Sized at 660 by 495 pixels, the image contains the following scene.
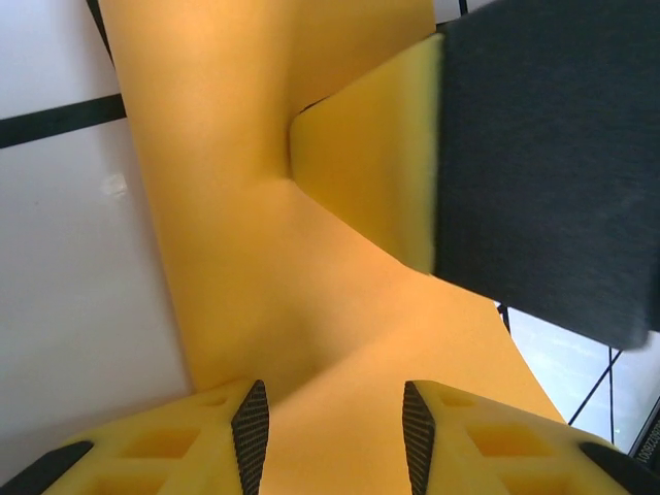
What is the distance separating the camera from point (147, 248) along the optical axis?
0.248ft

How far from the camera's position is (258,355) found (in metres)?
0.10

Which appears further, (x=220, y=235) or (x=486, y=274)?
(x=220, y=235)

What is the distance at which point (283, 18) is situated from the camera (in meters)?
0.08

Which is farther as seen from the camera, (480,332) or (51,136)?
(480,332)

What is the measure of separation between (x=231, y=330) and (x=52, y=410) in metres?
0.04

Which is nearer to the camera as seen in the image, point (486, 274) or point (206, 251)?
point (486, 274)

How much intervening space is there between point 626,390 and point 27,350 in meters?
0.33

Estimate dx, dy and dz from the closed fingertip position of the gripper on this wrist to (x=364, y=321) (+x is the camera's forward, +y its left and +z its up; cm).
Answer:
(2.3, -0.9, 1.4)

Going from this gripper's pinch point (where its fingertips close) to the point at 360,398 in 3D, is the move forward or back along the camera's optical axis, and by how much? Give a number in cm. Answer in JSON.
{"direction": "forward", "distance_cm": 2.5}

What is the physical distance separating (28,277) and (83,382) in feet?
0.07

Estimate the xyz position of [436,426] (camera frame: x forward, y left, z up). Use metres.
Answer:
(0.069, -0.018, -0.030)

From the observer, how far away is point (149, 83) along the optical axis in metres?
0.07

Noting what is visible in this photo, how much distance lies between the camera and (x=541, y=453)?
0.06 m

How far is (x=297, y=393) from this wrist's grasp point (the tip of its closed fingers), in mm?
15

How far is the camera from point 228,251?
0.285 ft

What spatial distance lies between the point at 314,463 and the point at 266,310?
0.156ft

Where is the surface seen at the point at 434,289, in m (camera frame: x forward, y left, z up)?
(0.130, -0.034, -0.013)

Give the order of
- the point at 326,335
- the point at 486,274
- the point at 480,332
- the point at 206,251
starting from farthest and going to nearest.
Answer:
1. the point at 480,332
2. the point at 326,335
3. the point at 206,251
4. the point at 486,274

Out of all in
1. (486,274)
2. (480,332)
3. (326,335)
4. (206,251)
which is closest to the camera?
(486,274)

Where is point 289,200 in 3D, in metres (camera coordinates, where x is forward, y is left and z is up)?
(0.092, 0.009, 0.011)

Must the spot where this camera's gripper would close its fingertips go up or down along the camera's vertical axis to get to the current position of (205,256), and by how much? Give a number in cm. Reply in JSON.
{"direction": "up", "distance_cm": 3.3}

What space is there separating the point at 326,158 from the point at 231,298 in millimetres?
37

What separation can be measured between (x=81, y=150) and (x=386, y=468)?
0.12m

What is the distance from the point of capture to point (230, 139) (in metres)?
0.08

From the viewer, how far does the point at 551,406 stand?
7.51 inches

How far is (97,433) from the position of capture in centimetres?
6.6
